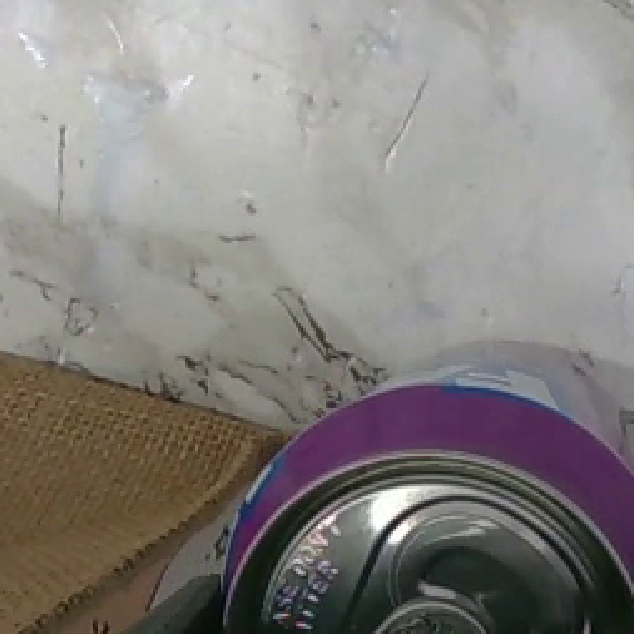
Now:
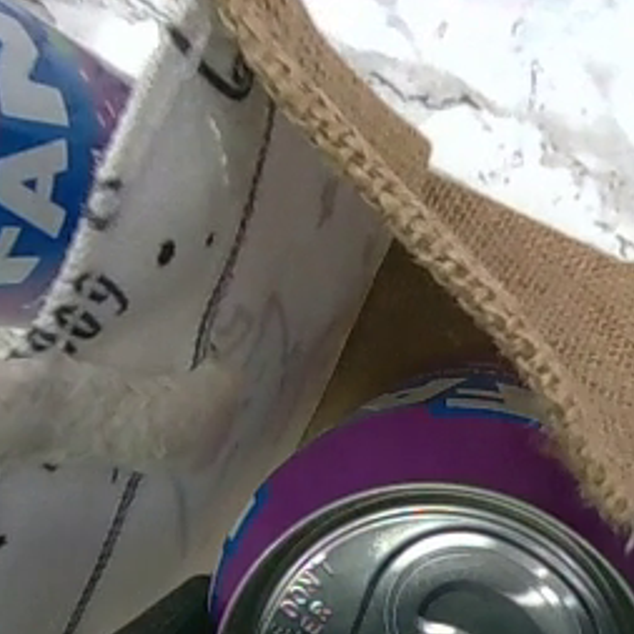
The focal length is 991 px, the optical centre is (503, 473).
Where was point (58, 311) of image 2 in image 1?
out of view
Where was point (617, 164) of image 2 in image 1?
[10, 209]
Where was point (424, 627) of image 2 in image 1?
moved
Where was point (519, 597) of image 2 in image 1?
moved
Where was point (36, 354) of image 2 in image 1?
out of view
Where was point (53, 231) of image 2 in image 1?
out of view
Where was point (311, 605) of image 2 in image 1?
moved
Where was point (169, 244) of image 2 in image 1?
out of view
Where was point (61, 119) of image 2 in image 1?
out of view
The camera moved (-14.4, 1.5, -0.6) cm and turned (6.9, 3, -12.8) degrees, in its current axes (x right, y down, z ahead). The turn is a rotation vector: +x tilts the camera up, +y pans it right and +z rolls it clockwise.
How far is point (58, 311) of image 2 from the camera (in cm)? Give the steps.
Match in image 1: out of view, so can't triangulate
Depth by eye ≈ 10.0 cm
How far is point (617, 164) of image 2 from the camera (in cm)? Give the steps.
Match in image 1: (10, 209)
Lens distortion: small
With the camera's turn undone = (10, 209) rotated by (-6.9, -3, 12.8) degrees = (19, 221)
Parallax in x = 19 − 617 = -598 px
Pixels from centre = 19 − 503 = -484 px
Depth = (focal length × move right − pixels from centre × move ahead) ÷ parallax = (991 × (-14.4) − (-484) × (-0.6)) ÷ (-598) = (-14270.4 − 290.4) ÷ (-598) = -14560.8 ÷ (-598) = 24.3 cm
